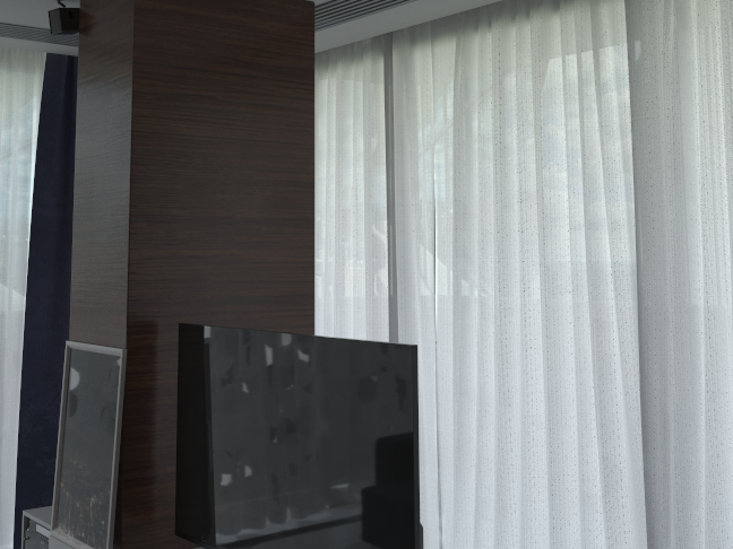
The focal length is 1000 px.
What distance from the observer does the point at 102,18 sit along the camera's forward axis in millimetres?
3693

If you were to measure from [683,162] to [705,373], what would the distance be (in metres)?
0.71

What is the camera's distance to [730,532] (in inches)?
134

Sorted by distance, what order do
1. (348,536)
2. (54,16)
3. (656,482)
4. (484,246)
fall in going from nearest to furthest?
(348,536) → (656,482) → (54,16) → (484,246)

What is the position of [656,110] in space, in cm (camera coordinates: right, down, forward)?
(104, -58, 352)

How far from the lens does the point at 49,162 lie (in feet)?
16.4

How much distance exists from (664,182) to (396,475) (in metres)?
1.58

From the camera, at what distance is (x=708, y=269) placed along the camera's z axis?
3373mm

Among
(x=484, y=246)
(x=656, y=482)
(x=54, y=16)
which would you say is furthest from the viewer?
(x=484, y=246)

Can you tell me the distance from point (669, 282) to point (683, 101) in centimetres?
63

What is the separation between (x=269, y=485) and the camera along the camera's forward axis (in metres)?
3.07

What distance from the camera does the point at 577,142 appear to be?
12.6 feet

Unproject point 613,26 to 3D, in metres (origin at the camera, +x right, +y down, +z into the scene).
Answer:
(0.93, -0.93, 3.67)

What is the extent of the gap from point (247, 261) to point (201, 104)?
614 millimetres

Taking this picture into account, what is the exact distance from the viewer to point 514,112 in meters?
4.12

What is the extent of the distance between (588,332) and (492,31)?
4.29 feet

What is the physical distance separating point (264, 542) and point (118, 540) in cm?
69

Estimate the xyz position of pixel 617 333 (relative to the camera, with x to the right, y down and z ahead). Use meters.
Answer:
(0.93, 0.21, 3.76)

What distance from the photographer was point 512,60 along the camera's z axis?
412 centimetres

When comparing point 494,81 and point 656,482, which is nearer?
point 656,482

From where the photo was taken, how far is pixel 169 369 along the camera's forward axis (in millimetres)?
3601

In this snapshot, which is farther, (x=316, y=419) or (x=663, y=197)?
(x=663, y=197)
